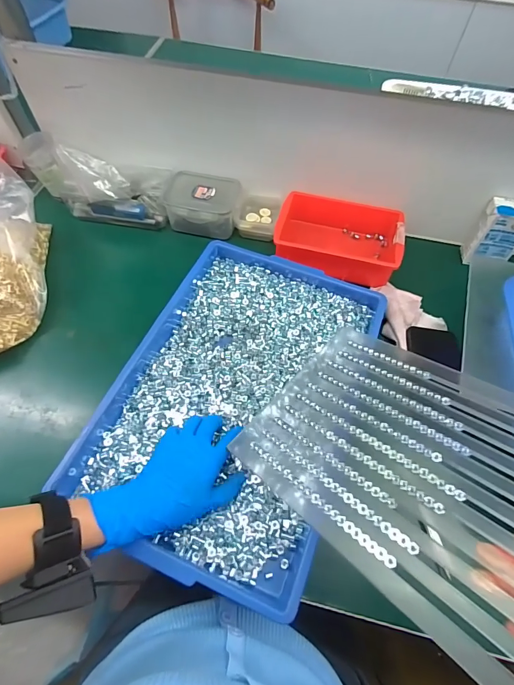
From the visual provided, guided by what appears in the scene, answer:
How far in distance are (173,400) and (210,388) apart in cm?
5.0

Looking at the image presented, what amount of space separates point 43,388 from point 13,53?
0.502m

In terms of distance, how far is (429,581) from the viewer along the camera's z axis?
26.8 centimetres

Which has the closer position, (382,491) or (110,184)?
(382,491)

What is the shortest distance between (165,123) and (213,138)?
4.42 inches

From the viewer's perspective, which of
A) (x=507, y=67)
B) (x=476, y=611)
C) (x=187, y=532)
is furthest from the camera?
(x=507, y=67)

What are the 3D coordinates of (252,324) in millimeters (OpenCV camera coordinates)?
(-7, -26, 546)

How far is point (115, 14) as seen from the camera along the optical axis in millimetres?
1574

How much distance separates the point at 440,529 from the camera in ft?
0.937

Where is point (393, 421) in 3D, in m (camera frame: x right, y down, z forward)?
(0.135, 0.078, 0.359)

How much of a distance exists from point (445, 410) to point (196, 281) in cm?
38.1

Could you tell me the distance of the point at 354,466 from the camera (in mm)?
341

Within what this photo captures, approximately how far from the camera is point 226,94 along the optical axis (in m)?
0.810

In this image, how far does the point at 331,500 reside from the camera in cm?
32.7

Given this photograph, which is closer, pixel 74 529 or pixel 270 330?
pixel 74 529

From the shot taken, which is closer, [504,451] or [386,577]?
[386,577]

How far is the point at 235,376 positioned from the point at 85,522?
0.791 ft

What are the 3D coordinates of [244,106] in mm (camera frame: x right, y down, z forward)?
(-28, -538, 831)

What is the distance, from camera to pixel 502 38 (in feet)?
4.787

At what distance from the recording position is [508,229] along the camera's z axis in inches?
22.26

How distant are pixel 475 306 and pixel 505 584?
0.315 m

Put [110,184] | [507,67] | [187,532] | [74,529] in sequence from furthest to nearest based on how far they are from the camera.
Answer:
[507,67], [110,184], [187,532], [74,529]

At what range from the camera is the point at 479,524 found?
0.281 meters
